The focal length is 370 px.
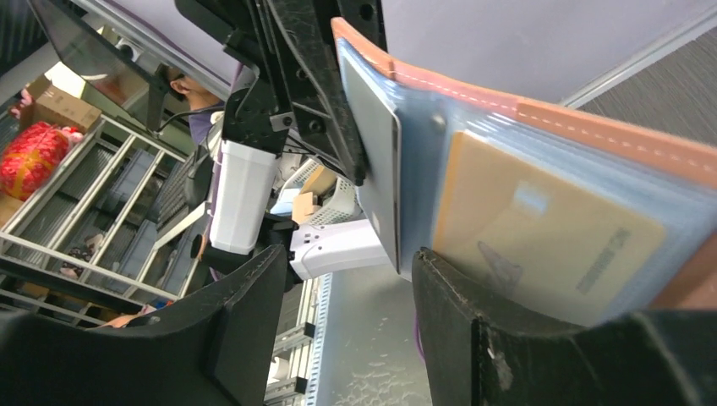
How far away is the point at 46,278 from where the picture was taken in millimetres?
3129

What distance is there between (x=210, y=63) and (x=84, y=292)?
354.6 centimetres

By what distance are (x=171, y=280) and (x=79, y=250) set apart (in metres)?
0.818

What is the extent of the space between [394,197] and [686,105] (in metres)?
0.496

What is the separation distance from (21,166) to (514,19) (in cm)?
391.7

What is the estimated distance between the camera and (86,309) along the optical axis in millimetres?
3455

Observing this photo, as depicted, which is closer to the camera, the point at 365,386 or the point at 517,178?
the point at 517,178

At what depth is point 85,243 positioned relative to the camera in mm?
3333

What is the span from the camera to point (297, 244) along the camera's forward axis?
48.6cm

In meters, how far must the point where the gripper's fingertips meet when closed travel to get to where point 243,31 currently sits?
0.206

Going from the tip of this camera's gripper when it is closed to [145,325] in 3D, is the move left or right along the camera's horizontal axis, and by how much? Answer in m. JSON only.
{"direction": "left", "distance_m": 0.035}

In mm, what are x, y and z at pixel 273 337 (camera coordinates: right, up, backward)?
(-28, -45, -127)

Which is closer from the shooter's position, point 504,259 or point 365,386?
point 504,259

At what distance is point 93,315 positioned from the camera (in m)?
3.518

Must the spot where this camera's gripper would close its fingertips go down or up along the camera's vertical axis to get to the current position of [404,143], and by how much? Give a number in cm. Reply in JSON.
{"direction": "up", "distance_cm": 3.9}

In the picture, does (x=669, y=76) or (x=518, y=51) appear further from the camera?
(x=518, y=51)

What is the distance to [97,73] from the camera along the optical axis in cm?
60.5

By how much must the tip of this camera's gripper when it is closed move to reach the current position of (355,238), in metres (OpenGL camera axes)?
(0.005, -0.021, -0.316)

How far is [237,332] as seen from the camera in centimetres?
8.8

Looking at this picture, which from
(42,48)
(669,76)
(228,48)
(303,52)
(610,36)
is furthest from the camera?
(42,48)

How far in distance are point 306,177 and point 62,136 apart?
11.197ft

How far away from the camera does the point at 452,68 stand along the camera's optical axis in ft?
2.052

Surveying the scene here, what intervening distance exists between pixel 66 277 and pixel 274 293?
155.56 inches

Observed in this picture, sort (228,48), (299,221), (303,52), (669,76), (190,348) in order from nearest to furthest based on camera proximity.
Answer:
(190,348), (303,52), (228,48), (669,76), (299,221)

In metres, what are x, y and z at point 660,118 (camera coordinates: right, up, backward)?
(0.380, 0.110, -0.448)

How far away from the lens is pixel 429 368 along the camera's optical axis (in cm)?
11.4

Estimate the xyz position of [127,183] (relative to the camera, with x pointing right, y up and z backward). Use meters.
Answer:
(-2.325, 0.242, -3.720)
